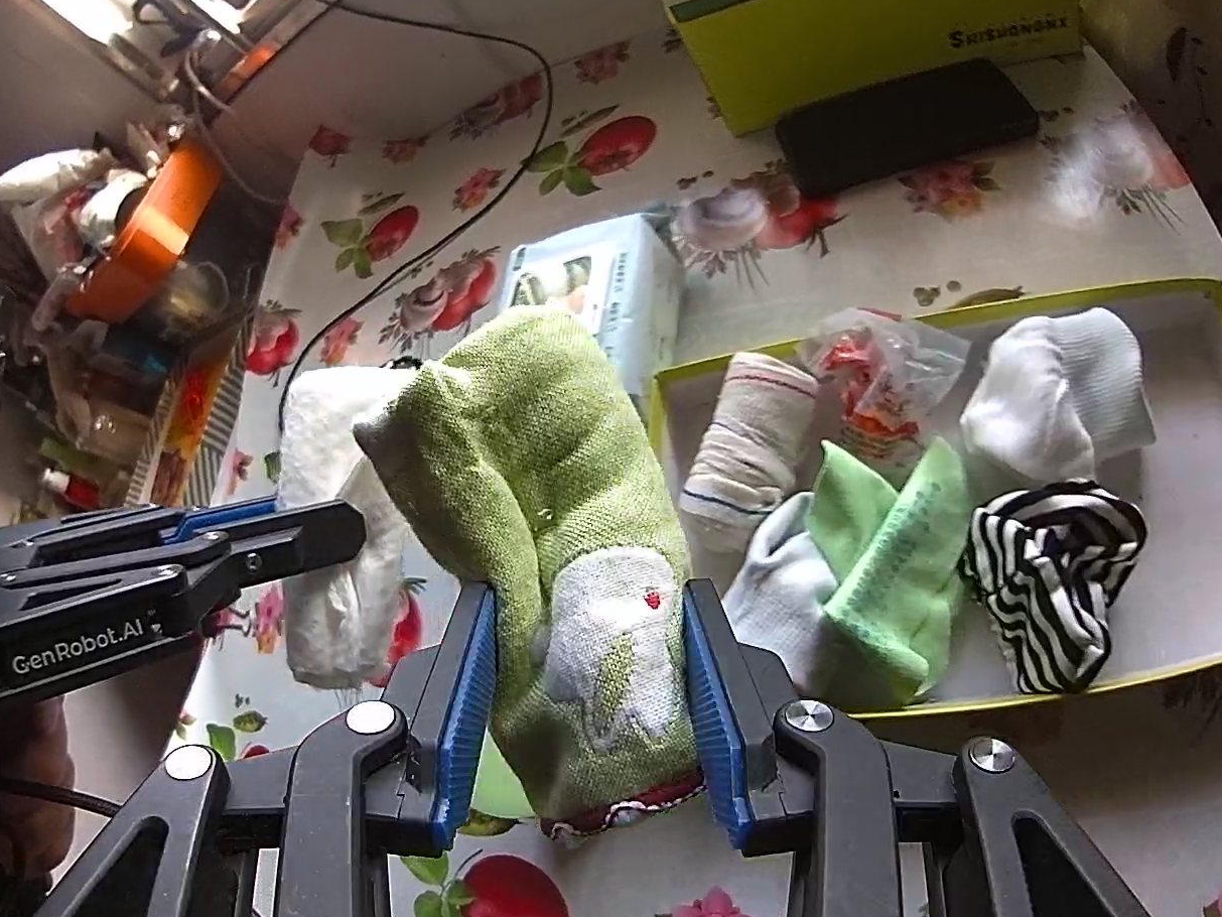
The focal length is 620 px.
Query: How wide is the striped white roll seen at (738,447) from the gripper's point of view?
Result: About 0.040m
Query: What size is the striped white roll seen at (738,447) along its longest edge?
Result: About 0.080m
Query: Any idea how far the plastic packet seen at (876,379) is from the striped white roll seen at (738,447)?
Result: About 0.063m
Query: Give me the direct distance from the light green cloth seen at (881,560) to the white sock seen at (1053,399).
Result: About 0.090m
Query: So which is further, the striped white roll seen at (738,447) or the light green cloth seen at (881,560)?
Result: The striped white roll
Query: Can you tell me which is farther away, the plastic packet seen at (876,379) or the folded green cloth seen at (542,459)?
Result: The plastic packet
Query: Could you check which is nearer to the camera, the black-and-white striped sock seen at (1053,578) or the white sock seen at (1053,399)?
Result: The black-and-white striped sock
